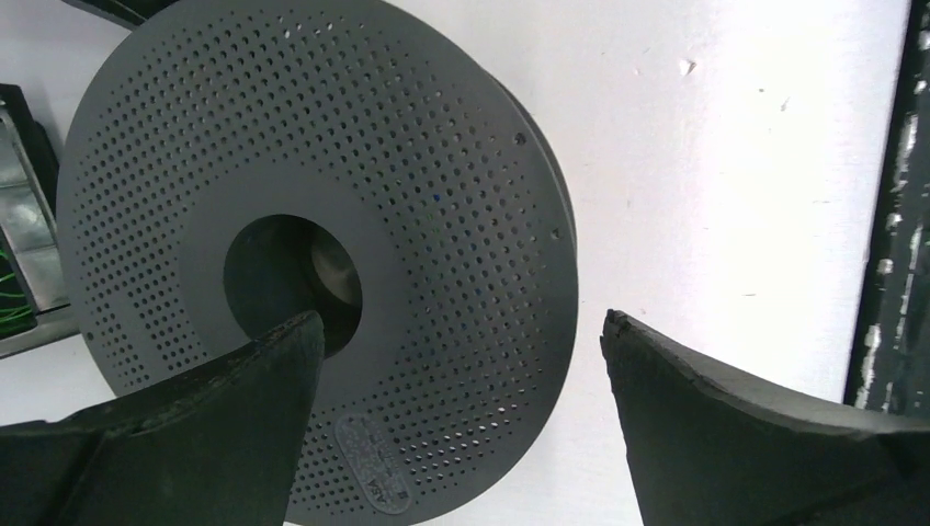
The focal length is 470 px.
Q1. Test item: indicate whether the black rail at (894, 219) is located left or right of the gripper.
A1. right

Q2. Along the direction of approach, how far does the black rail at (894, 219) lie ahead of the tips in centimeters? Digits only.
A2. 4.4

